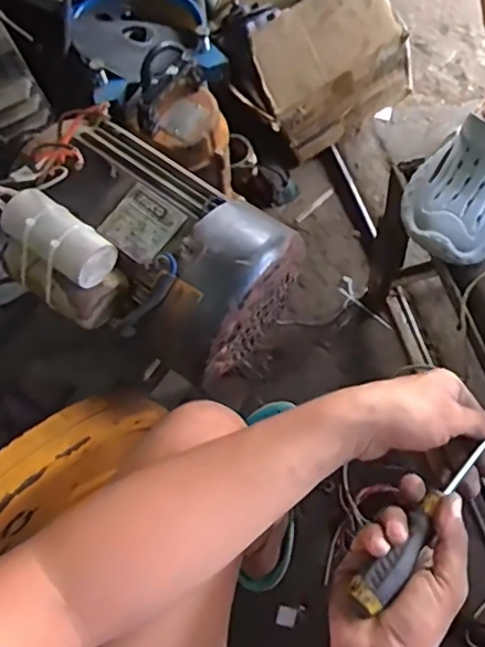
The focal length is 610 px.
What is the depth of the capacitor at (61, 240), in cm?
56.6
